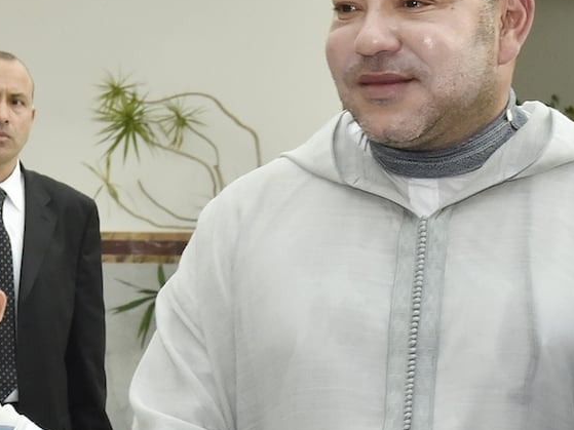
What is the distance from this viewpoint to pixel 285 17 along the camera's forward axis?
799 centimetres

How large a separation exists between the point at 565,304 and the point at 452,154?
229 millimetres

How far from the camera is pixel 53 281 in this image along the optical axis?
13.5 feet

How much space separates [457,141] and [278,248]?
26 cm

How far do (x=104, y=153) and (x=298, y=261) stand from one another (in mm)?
6394

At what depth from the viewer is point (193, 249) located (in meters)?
1.97

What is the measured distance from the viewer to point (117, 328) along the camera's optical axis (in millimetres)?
8071

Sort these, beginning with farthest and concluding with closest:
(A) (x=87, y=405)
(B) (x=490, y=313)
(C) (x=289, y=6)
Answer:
(C) (x=289, y=6) > (A) (x=87, y=405) > (B) (x=490, y=313)

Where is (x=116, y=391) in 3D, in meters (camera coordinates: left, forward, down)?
(0.88, 8.05, 0.92)

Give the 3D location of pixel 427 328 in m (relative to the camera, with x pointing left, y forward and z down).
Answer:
(-0.17, 1.80, 0.13)

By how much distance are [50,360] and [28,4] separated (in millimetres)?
4506

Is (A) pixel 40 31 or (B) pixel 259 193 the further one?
(A) pixel 40 31

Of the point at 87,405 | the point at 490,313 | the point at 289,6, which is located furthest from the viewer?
the point at 289,6

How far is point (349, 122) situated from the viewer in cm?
199

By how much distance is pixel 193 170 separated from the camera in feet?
26.8

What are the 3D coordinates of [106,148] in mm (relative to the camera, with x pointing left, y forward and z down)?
(959, 8216, -355)

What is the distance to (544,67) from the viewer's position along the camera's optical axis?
1451 cm

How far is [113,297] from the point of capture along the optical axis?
8117 mm

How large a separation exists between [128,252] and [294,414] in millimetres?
6314

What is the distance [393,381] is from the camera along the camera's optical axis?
180cm

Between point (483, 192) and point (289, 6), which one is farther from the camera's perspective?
point (289, 6)

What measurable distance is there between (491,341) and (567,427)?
0.14 meters
